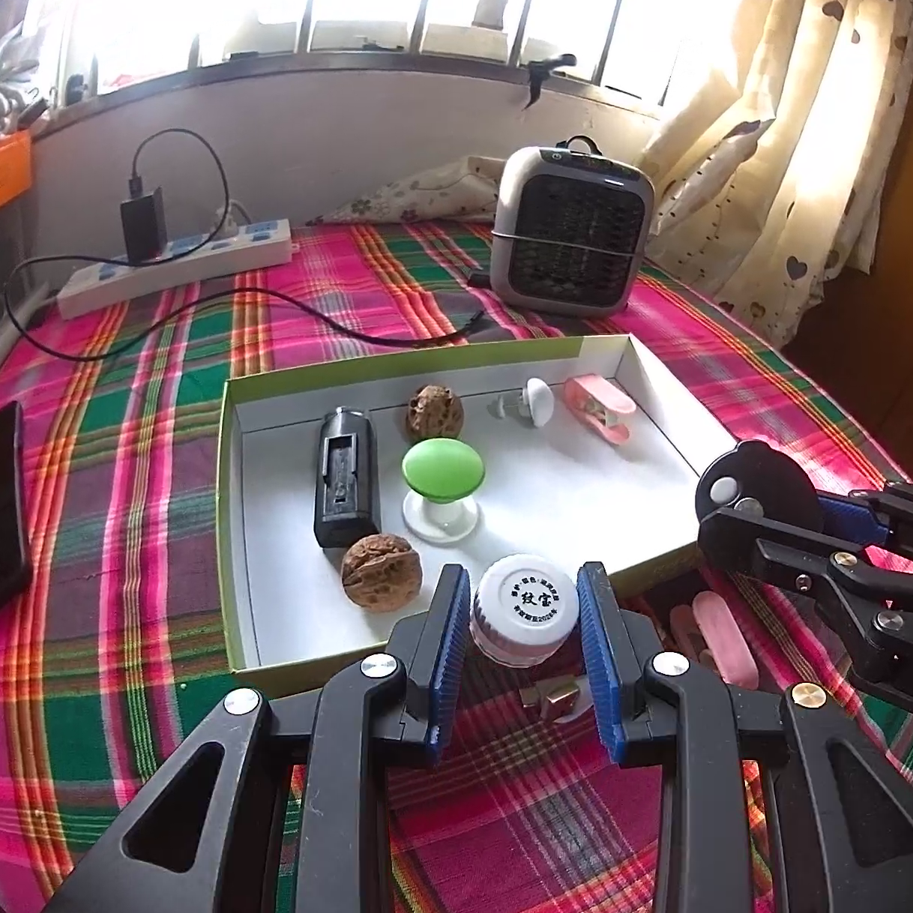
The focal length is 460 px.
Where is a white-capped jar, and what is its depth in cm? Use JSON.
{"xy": [523, 603], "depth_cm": 11.0}
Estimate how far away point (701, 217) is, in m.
0.710
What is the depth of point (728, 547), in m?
0.131
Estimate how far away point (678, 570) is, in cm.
18.8
